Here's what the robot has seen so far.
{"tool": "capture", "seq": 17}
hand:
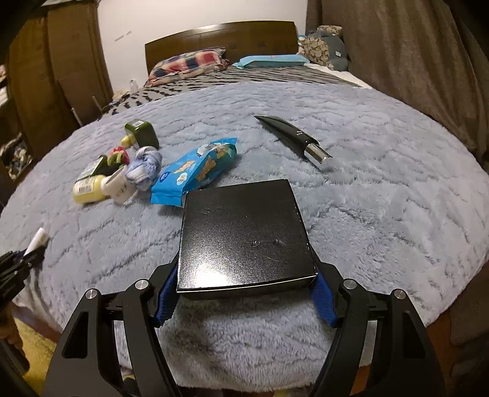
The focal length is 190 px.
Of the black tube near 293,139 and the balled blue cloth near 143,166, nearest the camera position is the balled blue cloth.
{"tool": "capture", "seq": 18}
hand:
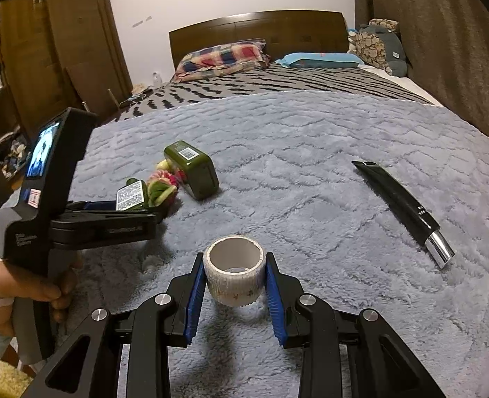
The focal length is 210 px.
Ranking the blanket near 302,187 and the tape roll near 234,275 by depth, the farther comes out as the blanket.
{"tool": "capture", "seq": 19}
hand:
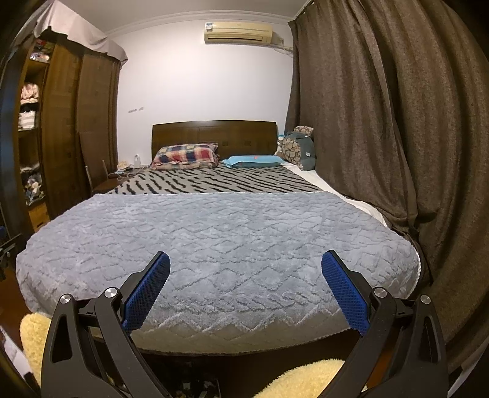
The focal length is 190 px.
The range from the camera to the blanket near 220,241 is 53 centimeters.
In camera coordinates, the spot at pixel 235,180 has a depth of 128 centimeters.
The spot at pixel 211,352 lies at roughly 33 centimeters from the camera.
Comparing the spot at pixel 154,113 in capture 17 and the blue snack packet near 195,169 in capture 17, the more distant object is the spot at pixel 154,113 in capture 17.
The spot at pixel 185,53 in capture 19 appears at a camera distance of 167 centimeters.
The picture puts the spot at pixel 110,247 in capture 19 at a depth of 45 centimeters.
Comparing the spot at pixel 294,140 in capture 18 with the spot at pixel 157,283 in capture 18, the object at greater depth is the spot at pixel 294,140 in capture 18.
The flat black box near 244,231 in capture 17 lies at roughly 10 centimeters from the camera.
